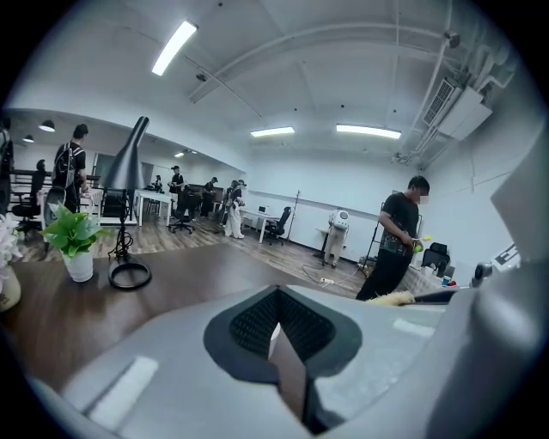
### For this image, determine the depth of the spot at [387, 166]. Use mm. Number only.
2656

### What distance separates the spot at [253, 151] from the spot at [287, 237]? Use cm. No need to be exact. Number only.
343

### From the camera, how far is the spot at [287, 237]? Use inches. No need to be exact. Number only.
158

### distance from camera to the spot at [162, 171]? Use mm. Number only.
3481

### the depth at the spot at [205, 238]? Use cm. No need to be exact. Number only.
272

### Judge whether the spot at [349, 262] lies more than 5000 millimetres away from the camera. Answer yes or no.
no

